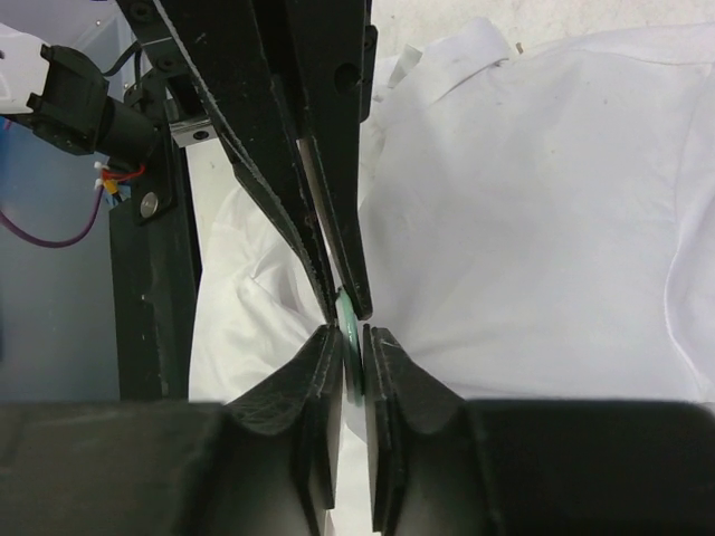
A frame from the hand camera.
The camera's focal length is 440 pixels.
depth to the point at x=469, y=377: 27cm.
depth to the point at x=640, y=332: 23cm.
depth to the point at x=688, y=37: 25cm.
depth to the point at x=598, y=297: 24cm.
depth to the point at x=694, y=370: 22cm.
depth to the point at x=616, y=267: 24cm.
